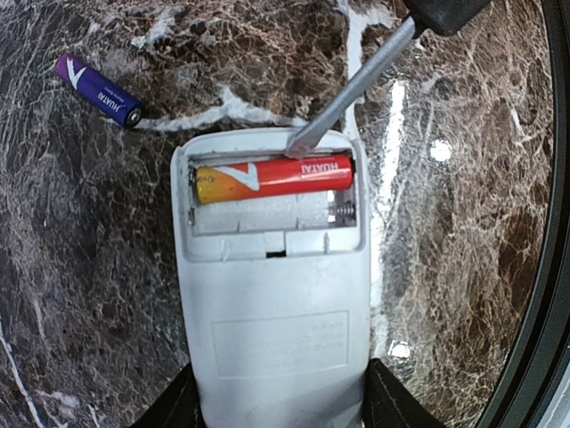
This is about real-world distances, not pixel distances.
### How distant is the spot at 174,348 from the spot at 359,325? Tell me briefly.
Approximately 6.4 centimetres.

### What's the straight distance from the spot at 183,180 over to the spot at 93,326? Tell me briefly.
Best guess: 7.1 centimetres.

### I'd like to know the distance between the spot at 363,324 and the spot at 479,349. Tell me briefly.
Straight line: 6.7 centimetres.

